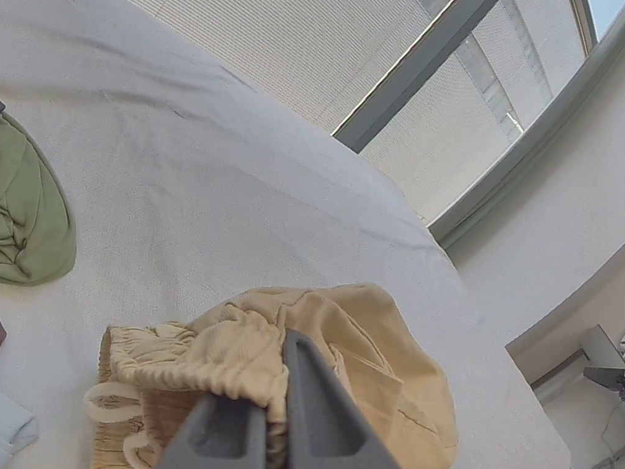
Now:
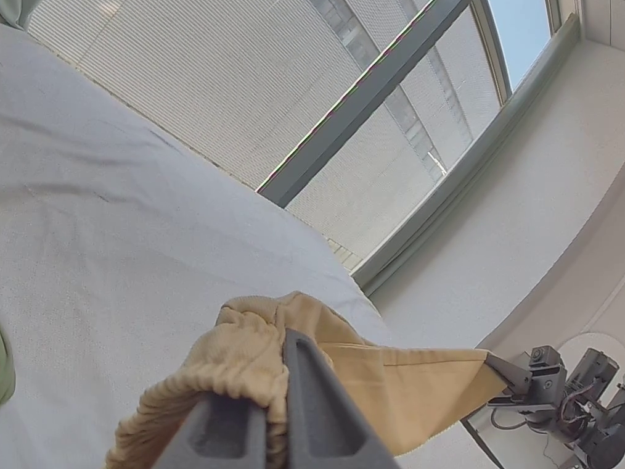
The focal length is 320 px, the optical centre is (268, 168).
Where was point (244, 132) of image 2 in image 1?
[316, 76]
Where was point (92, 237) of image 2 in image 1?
[167, 144]
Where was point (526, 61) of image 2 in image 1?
[612, 10]
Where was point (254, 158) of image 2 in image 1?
[326, 104]
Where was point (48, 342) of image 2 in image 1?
[115, 226]
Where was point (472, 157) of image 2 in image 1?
[553, 111]
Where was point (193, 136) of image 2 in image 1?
[264, 80]
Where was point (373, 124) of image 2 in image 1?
[450, 71]
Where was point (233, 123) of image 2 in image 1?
[304, 67]
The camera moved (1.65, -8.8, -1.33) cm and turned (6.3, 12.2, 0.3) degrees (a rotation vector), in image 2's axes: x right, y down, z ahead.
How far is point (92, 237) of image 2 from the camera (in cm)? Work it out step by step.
Same point in image 1: (167, 144)
Lens distortion: too large to triangulate
Depth ≈ 42.7 cm
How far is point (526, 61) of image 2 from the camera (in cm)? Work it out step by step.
Same point in image 1: (612, 10)
Lens distortion: too large to triangulate
Depth ≈ 197.9 cm
